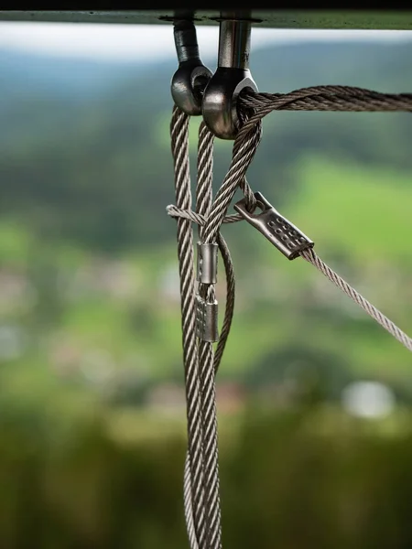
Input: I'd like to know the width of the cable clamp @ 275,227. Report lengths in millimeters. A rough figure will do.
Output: 13 mm
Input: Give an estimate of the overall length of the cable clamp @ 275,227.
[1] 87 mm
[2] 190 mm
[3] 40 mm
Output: [3] 40 mm
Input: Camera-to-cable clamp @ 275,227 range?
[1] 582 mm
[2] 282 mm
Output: [1] 582 mm
